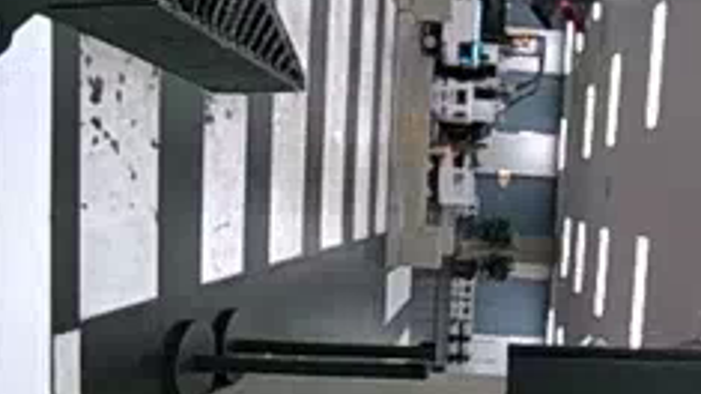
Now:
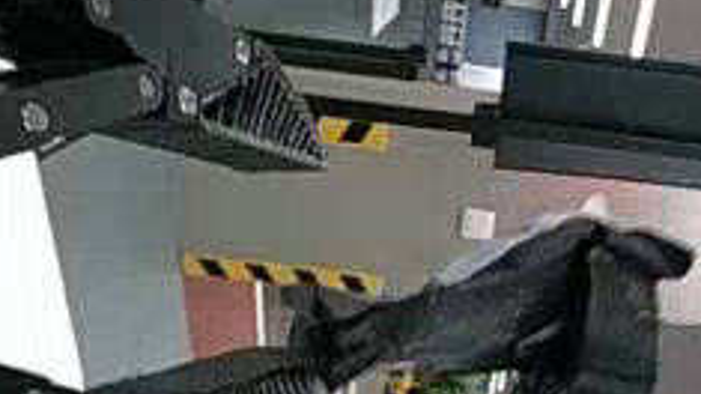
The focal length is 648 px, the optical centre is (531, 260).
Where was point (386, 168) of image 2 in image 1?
out of view
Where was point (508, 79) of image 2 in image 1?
[511, 380]
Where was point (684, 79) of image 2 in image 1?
[678, 365]
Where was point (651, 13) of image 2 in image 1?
[645, 279]
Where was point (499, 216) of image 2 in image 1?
out of view
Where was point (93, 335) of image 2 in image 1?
out of view
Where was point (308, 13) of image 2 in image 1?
[326, 312]
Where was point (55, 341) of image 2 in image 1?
out of view
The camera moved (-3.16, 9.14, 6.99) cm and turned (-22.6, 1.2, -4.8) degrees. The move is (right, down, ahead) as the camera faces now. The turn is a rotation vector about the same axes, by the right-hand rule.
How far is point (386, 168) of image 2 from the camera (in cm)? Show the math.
Match in image 1: out of view, so can't triangulate
Estimated depth ≈ 241.8 cm
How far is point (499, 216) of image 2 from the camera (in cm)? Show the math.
Match in image 1: out of view, so can't triangulate
Estimated depth ≈ 252.5 cm
